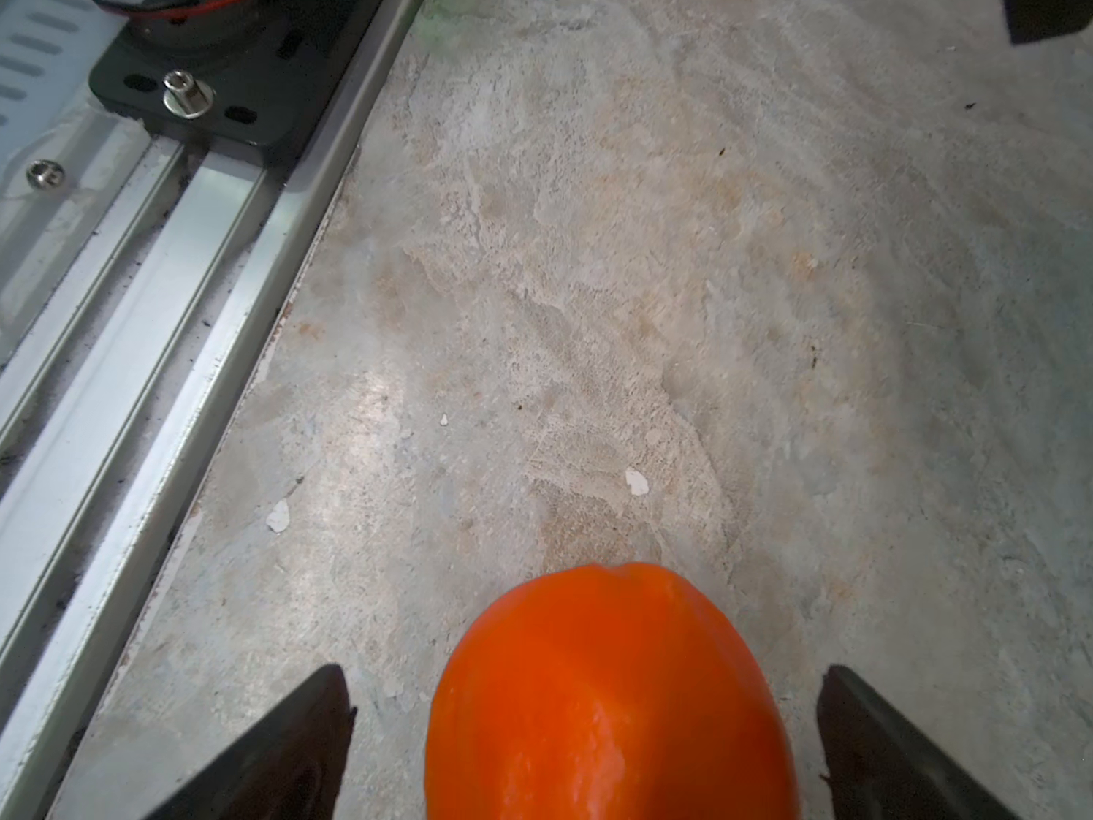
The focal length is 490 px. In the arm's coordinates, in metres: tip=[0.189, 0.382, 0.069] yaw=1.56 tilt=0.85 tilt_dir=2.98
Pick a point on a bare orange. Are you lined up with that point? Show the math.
Bare orange: at (608, 718)
Going straight down, the gripper lands at: (578, 689)
Gap right in the image ≈ 0.001 m
Gap up in the image ≈ -0.002 m
Image right, in the arm's axes = (cos(yaw), sin(yaw)) = (cos(1.56), sin(1.56)) = (0.011, 1.000)
Image up, in the arm's axes = (-sin(yaw), cos(yaw)) = (-1.000, 0.011)
Move = gap right * image right + gap up * image up = 0.001 * (0.011, 1.000) + (-0.002) * (-1.000, 0.011) = (0.002, 0.001) m
New position = tip + move = (0.189, 0.382) + (0.002, 0.001) = (0.191, 0.383) m
Distance to move = sqrt(0.002^2 + 0.001^2) = 0.002 m
Lined up (within 0.02 m)? 0.002 < 0.02, so yes
